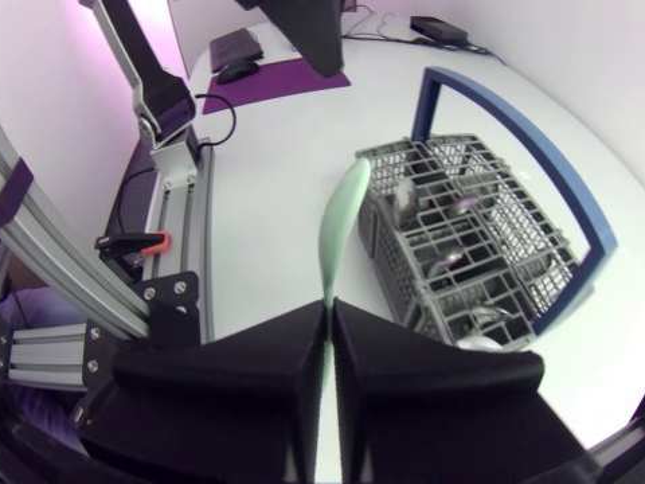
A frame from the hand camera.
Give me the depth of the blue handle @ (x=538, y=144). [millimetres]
134 millimetres
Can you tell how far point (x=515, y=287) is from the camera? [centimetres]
19.1 centimetres
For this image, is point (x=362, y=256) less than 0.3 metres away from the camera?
nope
